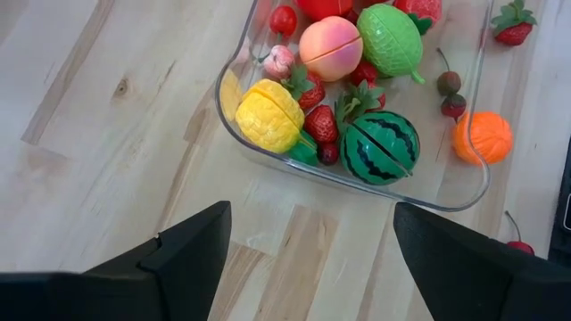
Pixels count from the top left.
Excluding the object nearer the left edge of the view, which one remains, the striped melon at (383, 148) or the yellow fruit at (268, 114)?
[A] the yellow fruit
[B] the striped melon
[B] the striped melon
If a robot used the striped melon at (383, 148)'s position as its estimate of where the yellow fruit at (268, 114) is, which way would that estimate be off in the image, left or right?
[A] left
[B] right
[B] right
